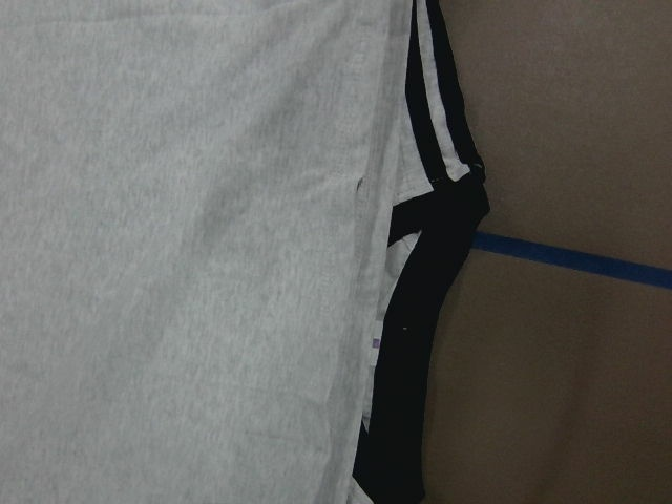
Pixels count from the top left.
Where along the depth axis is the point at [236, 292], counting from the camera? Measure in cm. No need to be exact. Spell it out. Twenty-nine centimetres
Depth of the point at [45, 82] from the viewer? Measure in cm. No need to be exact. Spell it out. Thirty-two centimetres
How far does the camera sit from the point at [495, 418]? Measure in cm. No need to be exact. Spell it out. Twenty-six centimetres
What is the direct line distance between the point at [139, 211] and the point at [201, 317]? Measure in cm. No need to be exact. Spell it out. Eight centimetres
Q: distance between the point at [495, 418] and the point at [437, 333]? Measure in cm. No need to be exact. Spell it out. Five centimetres
